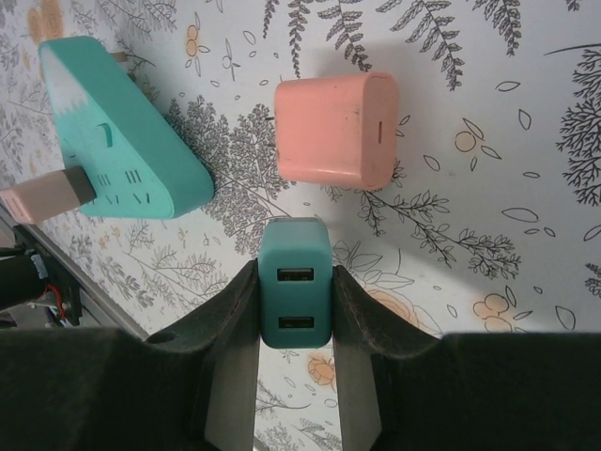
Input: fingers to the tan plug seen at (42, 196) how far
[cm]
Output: The tan plug seen at (42, 196) is 19.4 cm away.
